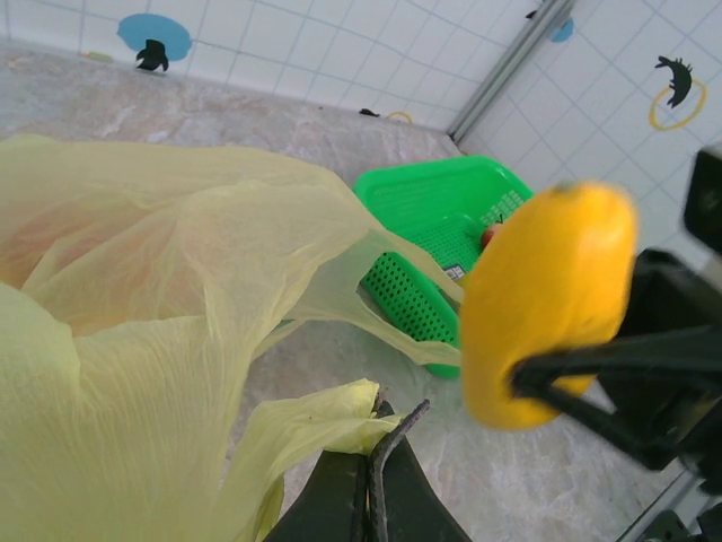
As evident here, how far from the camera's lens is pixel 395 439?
0.243 feet

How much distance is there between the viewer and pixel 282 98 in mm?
707

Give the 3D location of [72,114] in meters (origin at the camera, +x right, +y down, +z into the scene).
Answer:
(-0.304, -0.168, 0.463)

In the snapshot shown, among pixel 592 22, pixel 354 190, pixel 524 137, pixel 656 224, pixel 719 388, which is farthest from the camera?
pixel 524 137

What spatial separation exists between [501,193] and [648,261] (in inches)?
20.16

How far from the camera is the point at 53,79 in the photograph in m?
0.480

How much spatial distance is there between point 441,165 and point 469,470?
0.379 m

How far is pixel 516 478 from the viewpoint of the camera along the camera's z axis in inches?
17.80

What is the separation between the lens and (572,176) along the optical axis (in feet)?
2.665

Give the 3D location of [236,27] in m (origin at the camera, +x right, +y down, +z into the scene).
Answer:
(-0.172, -0.341, 0.611)

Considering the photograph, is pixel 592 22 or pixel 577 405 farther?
pixel 592 22

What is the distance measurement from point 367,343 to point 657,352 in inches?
12.76

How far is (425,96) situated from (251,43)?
37.5 centimetres

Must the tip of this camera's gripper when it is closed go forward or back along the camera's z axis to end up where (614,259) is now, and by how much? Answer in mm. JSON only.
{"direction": "forward", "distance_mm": 48}

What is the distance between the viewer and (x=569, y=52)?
803 mm

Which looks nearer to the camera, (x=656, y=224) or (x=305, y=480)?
(x=305, y=480)

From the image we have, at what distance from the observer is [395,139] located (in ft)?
2.621

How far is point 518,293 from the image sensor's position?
15.9 cm

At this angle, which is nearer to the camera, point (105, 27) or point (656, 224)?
point (105, 27)

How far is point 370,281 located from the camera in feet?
1.596

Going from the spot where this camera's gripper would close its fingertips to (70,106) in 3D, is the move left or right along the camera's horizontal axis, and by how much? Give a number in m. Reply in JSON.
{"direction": "left", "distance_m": 0.311}

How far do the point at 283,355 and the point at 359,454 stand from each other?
1.137 ft

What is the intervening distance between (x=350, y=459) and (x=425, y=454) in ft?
1.244

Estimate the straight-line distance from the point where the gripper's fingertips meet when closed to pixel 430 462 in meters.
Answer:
0.356

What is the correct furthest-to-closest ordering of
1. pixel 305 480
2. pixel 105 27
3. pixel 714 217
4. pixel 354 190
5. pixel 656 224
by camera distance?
pixel 656 224 > pixel 105 27 > pixel 354 190 > pixel 305 480 > pixel 714 217

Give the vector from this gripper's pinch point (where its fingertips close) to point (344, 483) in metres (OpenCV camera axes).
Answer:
(-0.003, -0.003, -0.033)

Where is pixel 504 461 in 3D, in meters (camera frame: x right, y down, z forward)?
(0.151, 0.196, 0.459)
